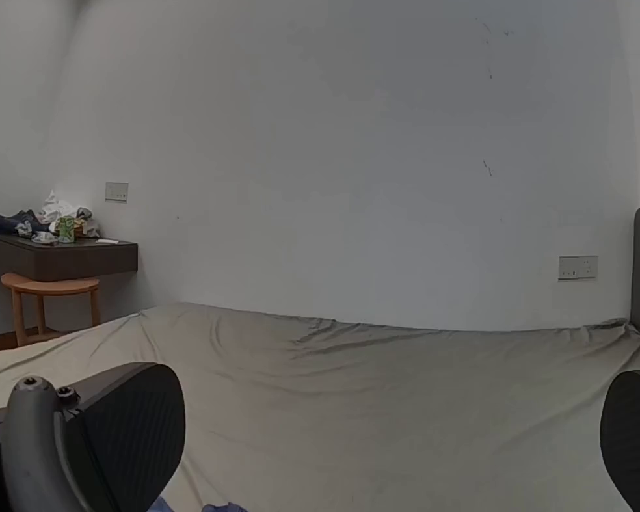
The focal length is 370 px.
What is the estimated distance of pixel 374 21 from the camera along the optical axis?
4.469ft

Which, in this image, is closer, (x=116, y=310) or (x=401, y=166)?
(x=401, y=166)

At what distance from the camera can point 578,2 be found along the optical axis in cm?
109.1

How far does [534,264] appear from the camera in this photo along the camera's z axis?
1276 mm

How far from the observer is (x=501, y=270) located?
1314mm

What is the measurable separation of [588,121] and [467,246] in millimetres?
741

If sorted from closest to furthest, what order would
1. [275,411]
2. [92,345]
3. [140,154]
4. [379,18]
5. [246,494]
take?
[246,494]
[275,411]
[92,345]
[379,18]
[140,154]

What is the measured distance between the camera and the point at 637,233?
3.541 feet

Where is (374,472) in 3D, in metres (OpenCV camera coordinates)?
(0.074, 0.377, 0.576)

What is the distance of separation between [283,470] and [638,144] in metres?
1.670

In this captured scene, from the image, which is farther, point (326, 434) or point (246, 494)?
point (326, 434)

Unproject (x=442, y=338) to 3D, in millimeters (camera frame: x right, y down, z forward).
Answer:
(433, 314, 1290)

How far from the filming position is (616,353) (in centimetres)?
91.3

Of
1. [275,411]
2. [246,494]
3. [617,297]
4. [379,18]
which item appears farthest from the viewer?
[379,18]

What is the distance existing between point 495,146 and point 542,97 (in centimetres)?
30.1

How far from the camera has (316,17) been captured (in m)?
1.432

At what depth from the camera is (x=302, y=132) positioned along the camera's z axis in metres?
1.484

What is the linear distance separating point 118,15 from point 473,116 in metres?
2.152

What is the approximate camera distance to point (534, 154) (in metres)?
1.234

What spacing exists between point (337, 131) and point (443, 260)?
66.9 cm

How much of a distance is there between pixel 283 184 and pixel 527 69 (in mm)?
1139

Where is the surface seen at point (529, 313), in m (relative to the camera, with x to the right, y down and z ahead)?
(0.808, 0.256, 1.298)

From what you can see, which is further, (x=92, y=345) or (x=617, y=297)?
(x=617, y=297)
